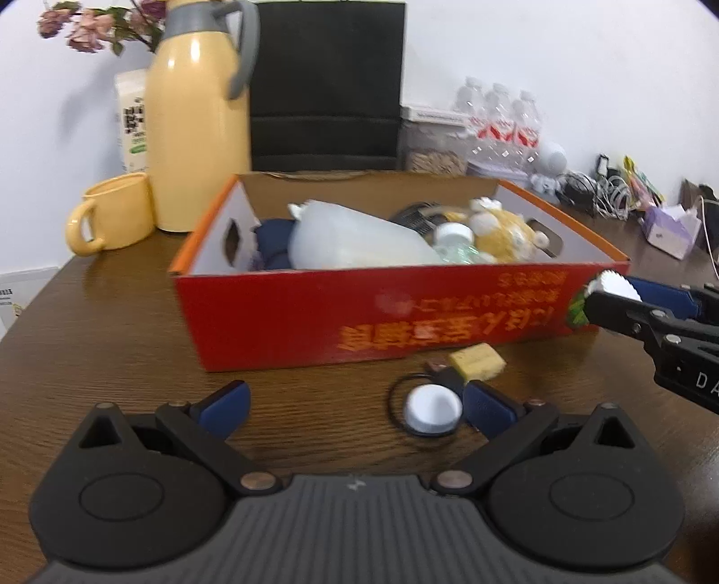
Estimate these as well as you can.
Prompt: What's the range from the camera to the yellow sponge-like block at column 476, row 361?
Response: 7.8 inches, roughly.

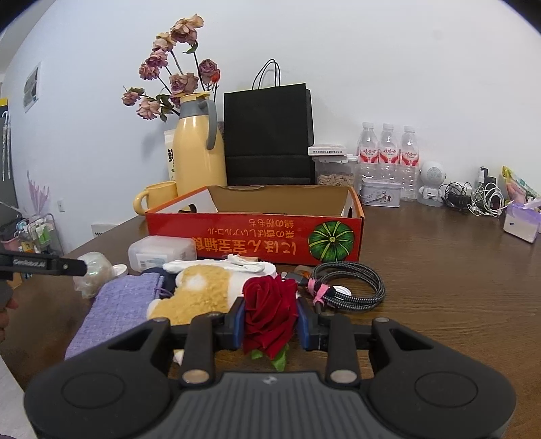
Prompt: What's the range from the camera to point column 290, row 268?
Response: 13.3 inches, roughly.

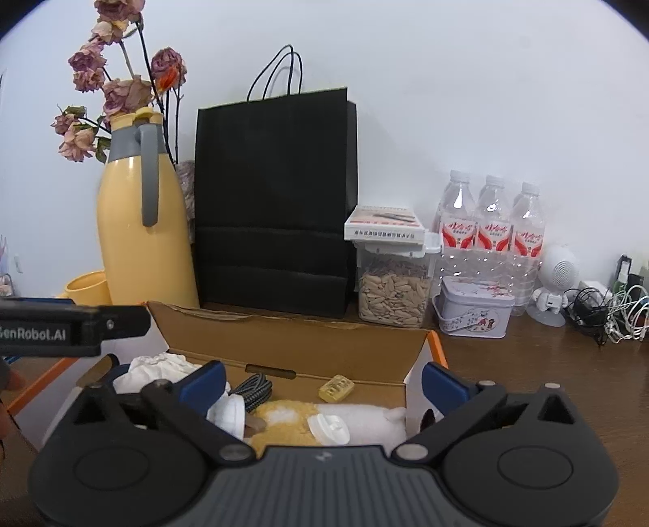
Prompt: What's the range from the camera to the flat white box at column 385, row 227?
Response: 13.8 inches, roughly.

